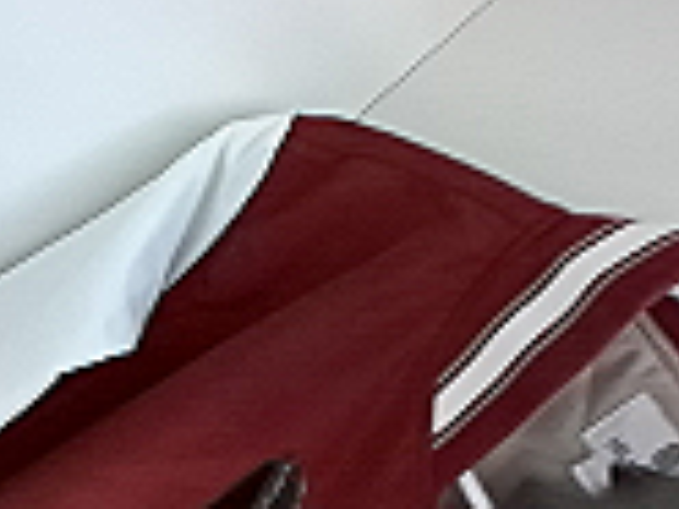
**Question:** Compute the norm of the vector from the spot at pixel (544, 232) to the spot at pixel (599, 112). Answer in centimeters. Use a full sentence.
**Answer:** Taking depth into account, the spot at pixel (544, 232) and the spot at pixel (599, 112) are 11.9 centimeters apart.

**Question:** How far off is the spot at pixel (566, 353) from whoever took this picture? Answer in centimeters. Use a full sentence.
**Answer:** Along the camera's viewing axis, the spot at pixel (566, 353) is 18.4 centimeters out.

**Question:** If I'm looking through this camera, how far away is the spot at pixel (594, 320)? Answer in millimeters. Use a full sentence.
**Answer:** Measured from the camera, the spot at pixel (594, 320) is 180 millimeters away.

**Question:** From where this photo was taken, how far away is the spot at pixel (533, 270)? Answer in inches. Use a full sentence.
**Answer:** The spot at pixel (533, 270) appears at a camera distance of 7.9 inches.

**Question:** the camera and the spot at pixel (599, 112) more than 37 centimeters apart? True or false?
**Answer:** false

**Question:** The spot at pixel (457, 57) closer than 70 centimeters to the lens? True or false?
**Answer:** true

